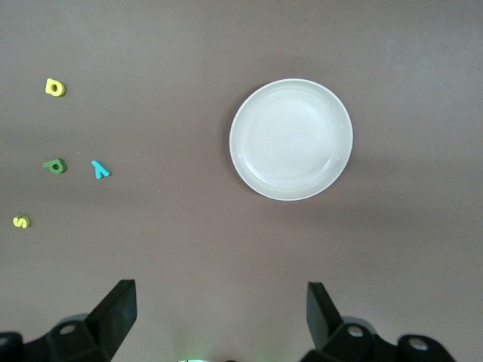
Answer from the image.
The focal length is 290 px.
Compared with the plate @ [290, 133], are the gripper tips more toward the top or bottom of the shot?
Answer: Bottom.
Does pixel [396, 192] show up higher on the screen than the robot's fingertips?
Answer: Yes.
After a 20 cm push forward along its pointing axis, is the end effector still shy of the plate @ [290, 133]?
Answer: Yes.
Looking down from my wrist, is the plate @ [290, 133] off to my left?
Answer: No.
